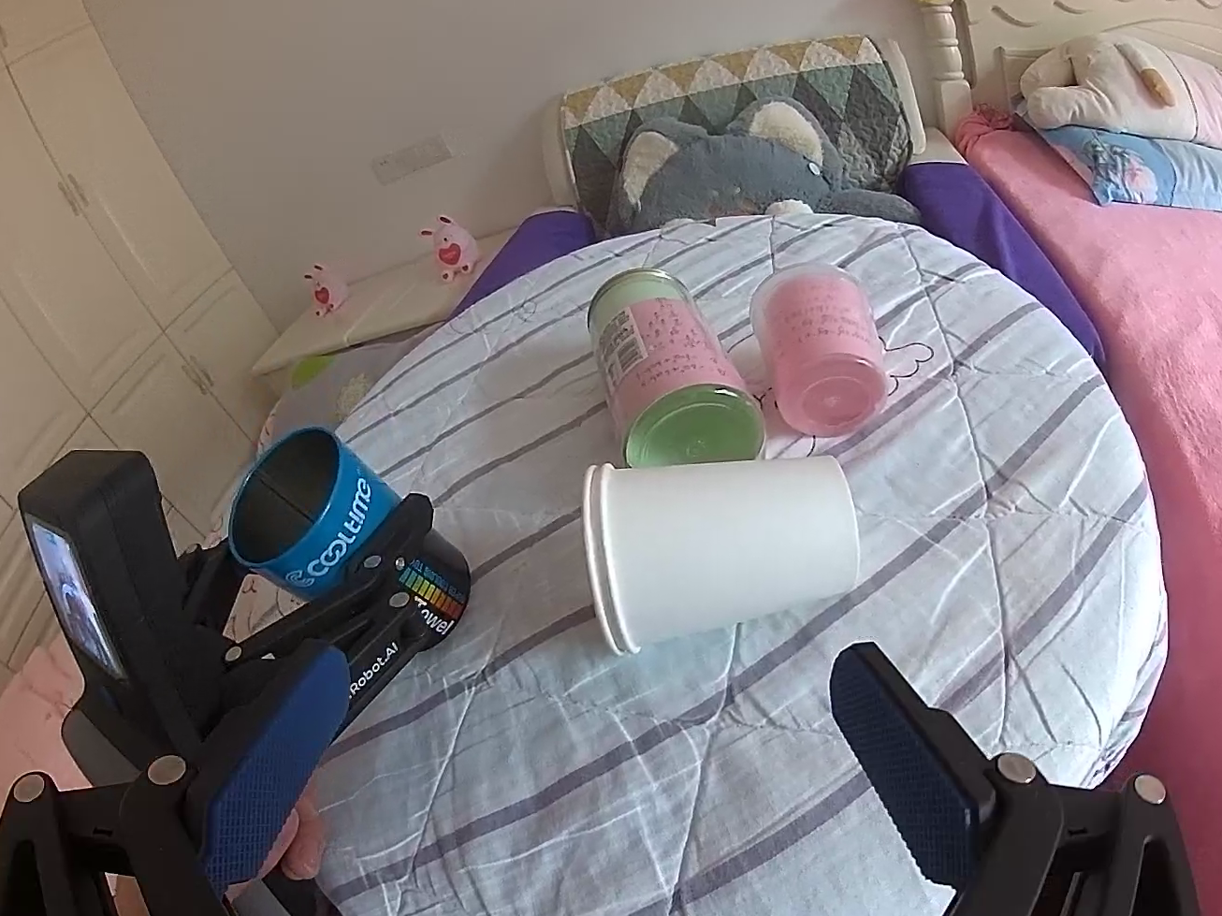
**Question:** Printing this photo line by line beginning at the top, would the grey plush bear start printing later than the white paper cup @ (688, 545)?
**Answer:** no

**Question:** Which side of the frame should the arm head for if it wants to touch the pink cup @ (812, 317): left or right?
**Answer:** right

